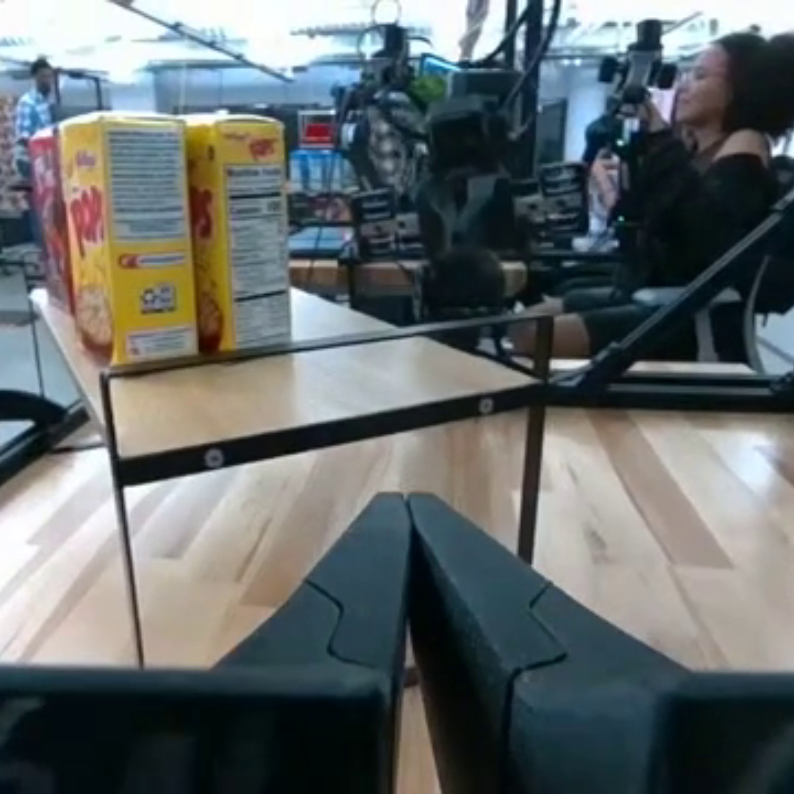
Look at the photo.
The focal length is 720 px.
Measured end to end, the yellow cereal box near (232, 142) is approximately 0.12 m.
Edge to edge, the yellow cereal box near (232, 142) spans 0.05 m.
By my estimate, the yellow cereal box near (232, 142) is 0.35 m from the camera.
Going straight from the yellow cereal box near (232, 142) to the red box near (45, 195) covers 0.22 m.
The z-distance from the camera to the red box near (45, 195) is 0.51 m.
